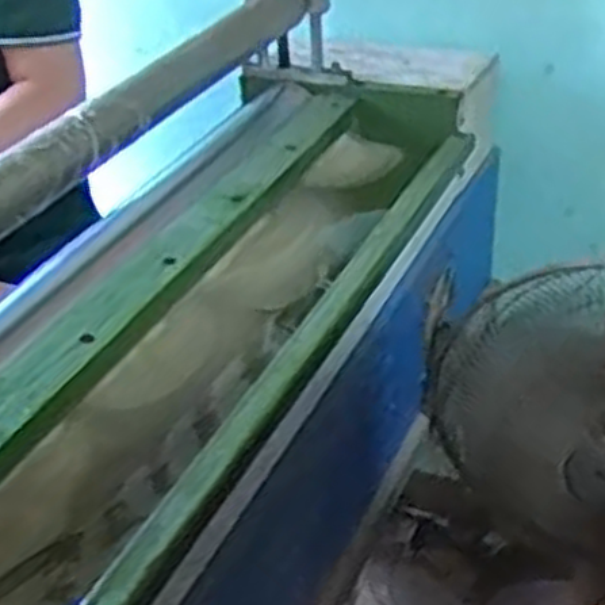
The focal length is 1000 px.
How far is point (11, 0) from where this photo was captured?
1.207m

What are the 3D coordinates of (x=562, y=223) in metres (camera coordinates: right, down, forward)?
(0.361, -0.108, 1.405)

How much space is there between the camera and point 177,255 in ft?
2.968

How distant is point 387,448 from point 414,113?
1.322 ft

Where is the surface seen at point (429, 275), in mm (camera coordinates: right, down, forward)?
(145, -30, 1151)

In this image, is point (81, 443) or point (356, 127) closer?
point (81, 443)

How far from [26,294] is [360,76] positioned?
1.779 feet

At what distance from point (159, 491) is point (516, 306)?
1.917 ft

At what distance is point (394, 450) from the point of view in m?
1.100

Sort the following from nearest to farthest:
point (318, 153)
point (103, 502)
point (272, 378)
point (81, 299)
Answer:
point (103, 502) < point (272, 378) < point (81, 299) < point (318, 153)

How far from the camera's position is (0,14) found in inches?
48.37

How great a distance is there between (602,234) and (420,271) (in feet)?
1.248

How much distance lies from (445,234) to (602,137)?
290 mm

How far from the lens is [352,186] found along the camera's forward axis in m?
1.154

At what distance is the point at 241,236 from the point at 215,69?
6.62 inches

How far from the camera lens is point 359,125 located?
3.917ft

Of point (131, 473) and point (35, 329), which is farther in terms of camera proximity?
point (35, 329)

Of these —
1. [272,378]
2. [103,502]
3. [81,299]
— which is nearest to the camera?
[103,502]

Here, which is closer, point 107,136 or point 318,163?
point 107,136

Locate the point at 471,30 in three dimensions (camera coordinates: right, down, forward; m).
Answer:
(0.226, -0.363, 1.360)

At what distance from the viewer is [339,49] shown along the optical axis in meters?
1.353

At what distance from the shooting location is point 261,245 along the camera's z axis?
1.029 m

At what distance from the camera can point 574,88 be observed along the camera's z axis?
1.314m
